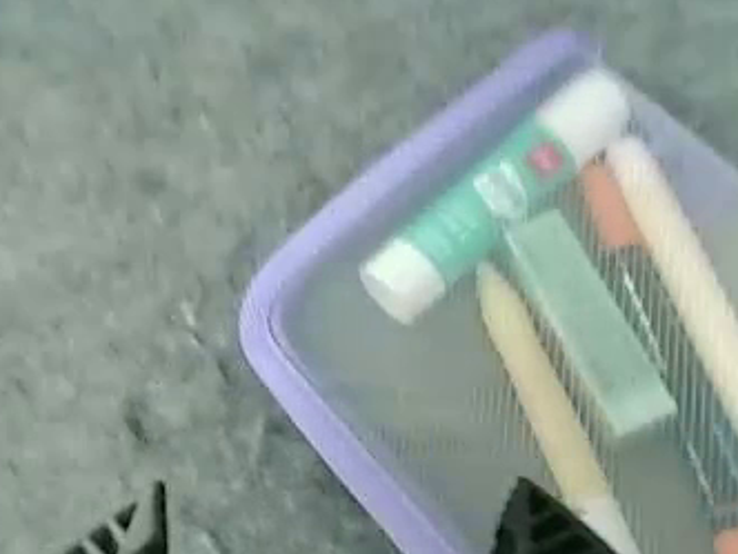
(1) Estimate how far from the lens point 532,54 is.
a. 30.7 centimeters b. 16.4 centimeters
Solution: a.
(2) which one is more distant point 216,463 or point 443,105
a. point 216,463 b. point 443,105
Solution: b.
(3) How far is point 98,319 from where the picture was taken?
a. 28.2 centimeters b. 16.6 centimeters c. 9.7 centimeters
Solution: a.
